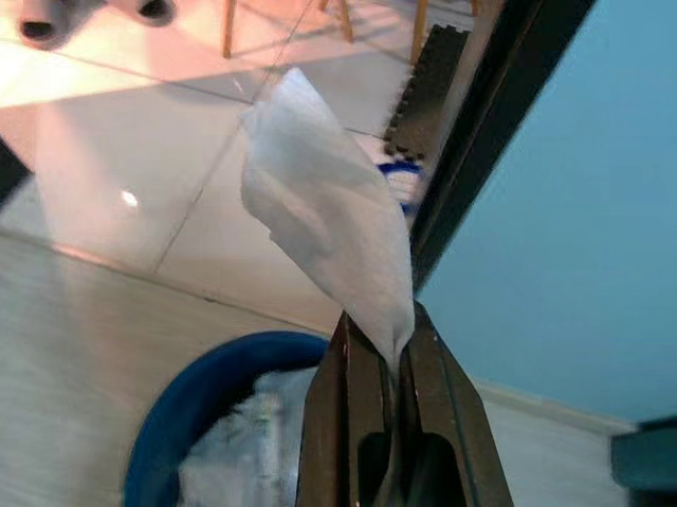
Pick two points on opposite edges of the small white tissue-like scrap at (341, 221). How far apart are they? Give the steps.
Actual size ≈ 2.4 cm
Opposite edges: (293, 259), (388, 185)
Size in pixels = √((388 - 293)² + (259 - 185)²) = 120 px
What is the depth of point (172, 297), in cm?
82.8
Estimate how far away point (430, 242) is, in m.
0.41
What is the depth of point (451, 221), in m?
0.37
